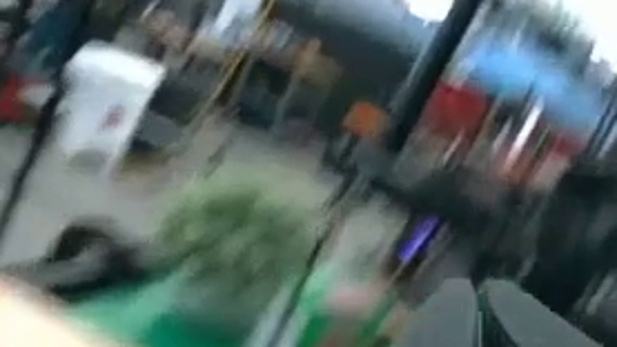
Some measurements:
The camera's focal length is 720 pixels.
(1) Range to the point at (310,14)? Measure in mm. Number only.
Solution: 5402
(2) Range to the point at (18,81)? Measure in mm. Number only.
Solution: 4021
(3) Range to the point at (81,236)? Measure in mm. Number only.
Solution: 692
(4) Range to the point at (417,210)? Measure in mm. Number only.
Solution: 1211
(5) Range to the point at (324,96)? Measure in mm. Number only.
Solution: 5507
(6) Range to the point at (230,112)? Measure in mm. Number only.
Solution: 5616
